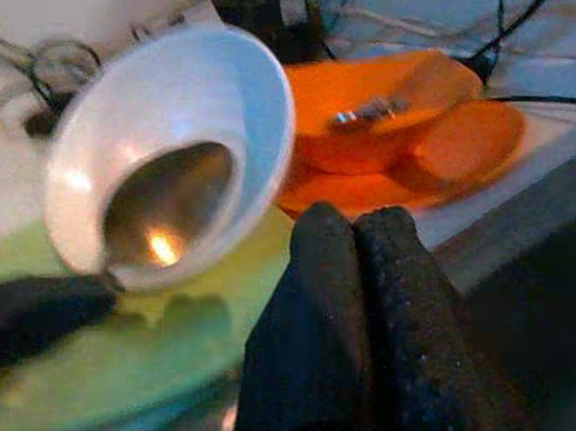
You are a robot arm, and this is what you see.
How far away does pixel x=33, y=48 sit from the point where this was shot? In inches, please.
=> Maybe 26.6 in.
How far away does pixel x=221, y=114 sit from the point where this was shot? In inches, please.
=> Maybe 12.4 in.
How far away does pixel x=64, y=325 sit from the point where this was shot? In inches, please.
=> Maybe 7.5 in.
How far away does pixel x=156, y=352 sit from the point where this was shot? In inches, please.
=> Maybe 8.9 in.
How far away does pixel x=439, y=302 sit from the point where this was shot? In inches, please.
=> Maybe 2.6 in.
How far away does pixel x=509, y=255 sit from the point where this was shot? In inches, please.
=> Maybe 10.4 in.
